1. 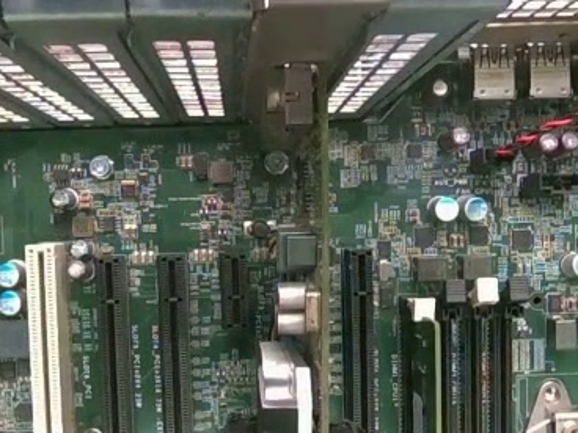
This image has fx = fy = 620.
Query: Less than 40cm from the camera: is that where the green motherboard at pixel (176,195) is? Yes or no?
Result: yes
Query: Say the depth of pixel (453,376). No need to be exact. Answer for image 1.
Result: 21cm
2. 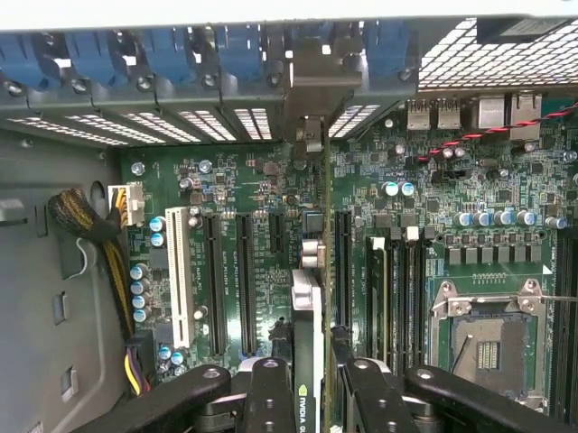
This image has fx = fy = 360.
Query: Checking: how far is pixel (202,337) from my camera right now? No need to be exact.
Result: 23cm
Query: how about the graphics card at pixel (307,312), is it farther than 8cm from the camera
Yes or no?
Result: yes
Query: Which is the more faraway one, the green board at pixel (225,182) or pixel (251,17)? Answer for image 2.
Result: the green board at pixel (225,182)
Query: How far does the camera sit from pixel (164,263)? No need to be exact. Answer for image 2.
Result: 22cm
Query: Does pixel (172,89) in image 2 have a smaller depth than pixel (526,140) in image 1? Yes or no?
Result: yes
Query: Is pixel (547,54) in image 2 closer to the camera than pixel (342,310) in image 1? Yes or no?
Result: yes
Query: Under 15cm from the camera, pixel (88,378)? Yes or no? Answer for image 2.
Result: no
